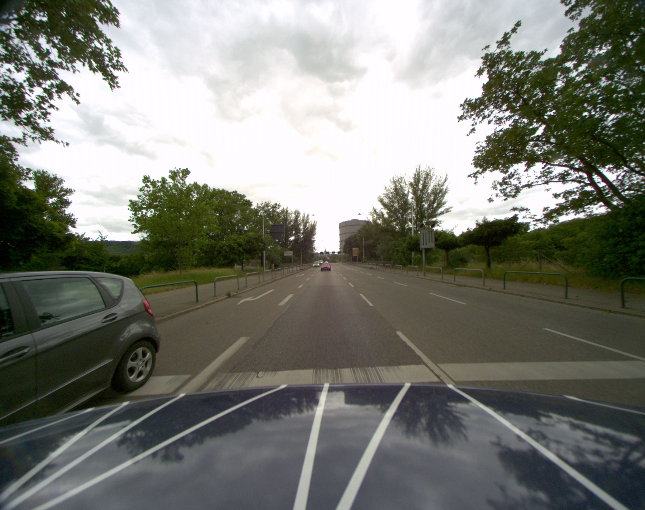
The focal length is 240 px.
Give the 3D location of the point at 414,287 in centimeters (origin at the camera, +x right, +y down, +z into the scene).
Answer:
(595, 212, 1530)

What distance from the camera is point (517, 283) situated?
14229mm

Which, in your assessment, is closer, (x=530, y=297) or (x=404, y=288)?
(x=530, y=297)

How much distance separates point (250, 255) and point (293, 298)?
21.3 metres

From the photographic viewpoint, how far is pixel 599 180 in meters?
10.6

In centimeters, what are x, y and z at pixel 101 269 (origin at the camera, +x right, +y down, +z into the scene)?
(-4365, 299, 4836)

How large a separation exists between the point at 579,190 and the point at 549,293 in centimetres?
771

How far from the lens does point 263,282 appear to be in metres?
19.9

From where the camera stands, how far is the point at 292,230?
78716 millimetres

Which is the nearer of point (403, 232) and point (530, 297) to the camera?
point (530, 297)

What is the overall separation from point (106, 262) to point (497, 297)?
210 ft

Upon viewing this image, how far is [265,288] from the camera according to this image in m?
16.1

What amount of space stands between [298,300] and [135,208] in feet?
48.6

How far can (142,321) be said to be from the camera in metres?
3.36

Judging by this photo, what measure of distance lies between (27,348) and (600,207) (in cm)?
1911

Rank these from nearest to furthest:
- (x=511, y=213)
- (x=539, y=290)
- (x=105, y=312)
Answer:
(x=105, y=312), (x=539, y=290), (x=511, y=213)

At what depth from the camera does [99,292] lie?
297cm

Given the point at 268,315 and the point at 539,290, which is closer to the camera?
the point at 268,315

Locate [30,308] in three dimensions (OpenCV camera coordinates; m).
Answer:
(-3.87, 0.71, 3.25)

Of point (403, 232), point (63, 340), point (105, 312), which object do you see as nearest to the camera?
point (63, 340)

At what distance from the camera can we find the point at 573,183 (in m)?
12.6

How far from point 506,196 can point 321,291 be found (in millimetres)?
14488

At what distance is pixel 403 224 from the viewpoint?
42.7 metres
